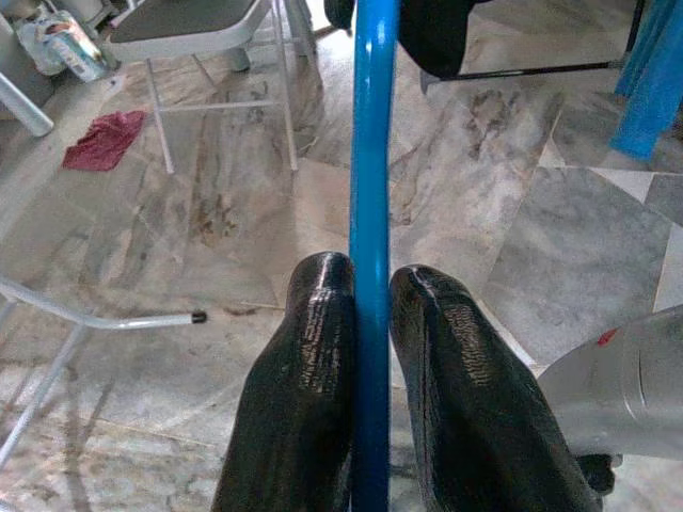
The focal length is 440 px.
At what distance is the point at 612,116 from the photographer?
3.780ft

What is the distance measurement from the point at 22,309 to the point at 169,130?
69.9cm

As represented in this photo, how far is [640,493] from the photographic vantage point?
26.98 inches

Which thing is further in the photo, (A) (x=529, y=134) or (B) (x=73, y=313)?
(A) (x=529, y=134)

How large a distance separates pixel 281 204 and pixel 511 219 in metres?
0.59

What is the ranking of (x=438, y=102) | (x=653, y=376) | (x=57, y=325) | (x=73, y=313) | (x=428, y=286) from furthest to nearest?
(x=438, y=102) > (x=57, y=325) > (x=73, y=313) > (x=653, y=376) > (x=428, y=286)

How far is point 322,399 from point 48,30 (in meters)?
2.19

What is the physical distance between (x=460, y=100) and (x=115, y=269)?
1079 mm

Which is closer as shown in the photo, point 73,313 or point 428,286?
point 428,286

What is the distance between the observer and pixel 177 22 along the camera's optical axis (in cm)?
101.3

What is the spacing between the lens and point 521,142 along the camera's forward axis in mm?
1158

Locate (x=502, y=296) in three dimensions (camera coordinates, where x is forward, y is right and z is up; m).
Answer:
(0.917, 0.326, -0.087)

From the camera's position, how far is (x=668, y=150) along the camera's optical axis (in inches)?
41.70

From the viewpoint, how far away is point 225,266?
3.545 feet

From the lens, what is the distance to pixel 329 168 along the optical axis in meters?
1.23

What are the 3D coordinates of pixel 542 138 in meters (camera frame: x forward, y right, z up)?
(1.154, 0.518, 0.309)

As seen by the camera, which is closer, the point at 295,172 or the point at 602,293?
the point at 602,293

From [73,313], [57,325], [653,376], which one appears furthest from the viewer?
[57,325]

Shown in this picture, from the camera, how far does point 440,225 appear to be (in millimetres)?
1050

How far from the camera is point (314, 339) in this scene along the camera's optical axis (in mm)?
68

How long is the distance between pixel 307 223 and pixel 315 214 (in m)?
0.03

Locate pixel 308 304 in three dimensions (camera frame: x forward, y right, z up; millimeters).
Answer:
(75, -7, -9)

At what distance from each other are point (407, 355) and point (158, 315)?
105.9 centimetres
